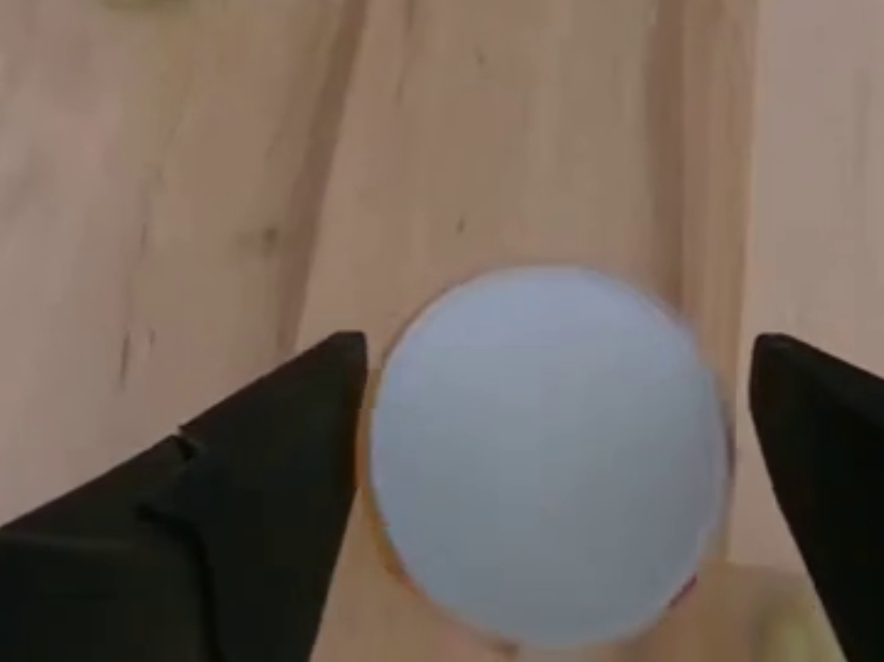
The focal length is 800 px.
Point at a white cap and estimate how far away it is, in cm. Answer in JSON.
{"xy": [545, 419], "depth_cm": 9.5}
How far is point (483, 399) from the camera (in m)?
0.09
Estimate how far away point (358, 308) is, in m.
0.16
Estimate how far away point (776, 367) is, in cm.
9.8
